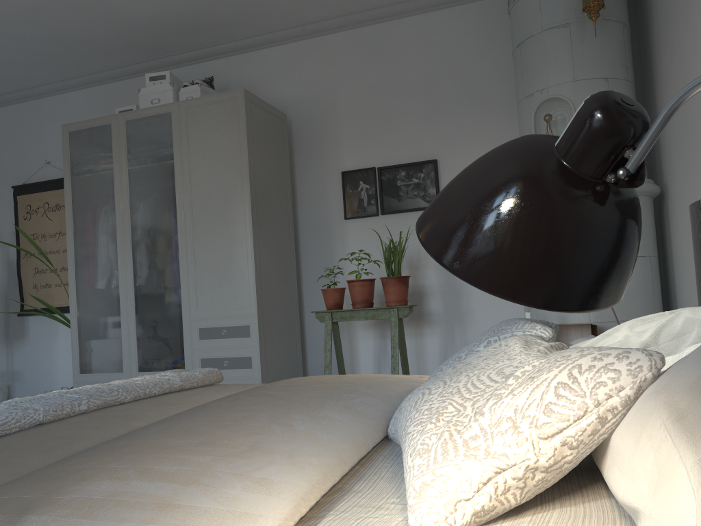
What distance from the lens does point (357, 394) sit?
139 centimetres

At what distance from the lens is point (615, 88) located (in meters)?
3.12

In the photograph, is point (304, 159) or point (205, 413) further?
point (304, 159)

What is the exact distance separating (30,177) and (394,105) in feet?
10.7

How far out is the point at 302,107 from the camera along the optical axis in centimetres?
443

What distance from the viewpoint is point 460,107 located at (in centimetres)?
405

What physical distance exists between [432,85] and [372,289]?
1487 millimetres

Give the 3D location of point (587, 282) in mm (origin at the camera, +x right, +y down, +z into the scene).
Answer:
(148, 5, 380)

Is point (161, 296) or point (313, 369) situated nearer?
point (313, 369)

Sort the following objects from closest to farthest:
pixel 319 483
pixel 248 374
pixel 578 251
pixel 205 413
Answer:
pixel 578 251, pixel 319 483, pixel 205 413, pixel 248 374

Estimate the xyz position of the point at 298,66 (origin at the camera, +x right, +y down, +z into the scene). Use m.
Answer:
(-0.38, -1.52, 4.45)

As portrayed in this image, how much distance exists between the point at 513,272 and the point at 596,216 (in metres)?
0.06

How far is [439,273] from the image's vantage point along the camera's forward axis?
407 cm

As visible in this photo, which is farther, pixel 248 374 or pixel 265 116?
pixel 265 116

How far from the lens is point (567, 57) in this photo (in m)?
3.15

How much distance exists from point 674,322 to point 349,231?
3282 millimetres

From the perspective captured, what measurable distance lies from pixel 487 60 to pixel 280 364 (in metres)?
2.41

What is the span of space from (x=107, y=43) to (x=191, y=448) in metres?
4.24

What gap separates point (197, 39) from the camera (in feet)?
14.7

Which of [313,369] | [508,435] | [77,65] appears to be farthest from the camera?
[77,65]

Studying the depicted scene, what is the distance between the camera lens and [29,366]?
522 cm

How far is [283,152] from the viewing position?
423 centimetres

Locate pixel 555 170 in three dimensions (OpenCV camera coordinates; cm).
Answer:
(13, -6, 38)
